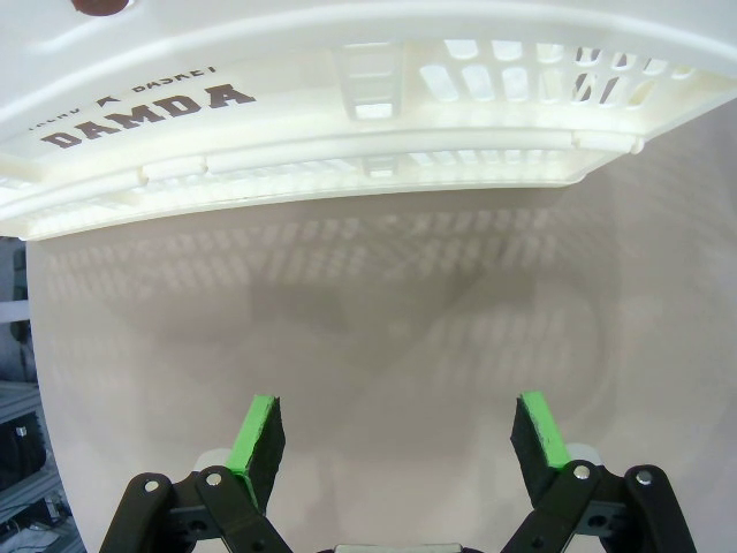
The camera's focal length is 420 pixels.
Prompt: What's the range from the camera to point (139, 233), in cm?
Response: 23.3

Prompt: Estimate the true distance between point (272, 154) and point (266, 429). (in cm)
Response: 8.9

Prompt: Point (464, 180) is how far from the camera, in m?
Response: 0.205

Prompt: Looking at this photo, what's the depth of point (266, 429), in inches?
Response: 4.7

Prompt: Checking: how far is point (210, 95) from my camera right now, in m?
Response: 0.102

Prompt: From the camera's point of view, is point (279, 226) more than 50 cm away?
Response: no

